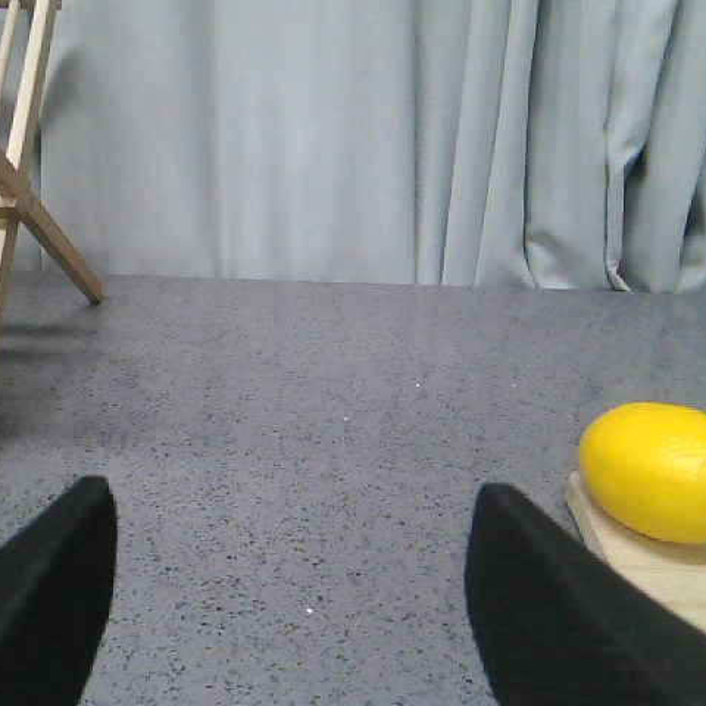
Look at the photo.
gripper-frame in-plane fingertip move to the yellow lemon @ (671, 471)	right 6.9 inches, down 4.4 inches
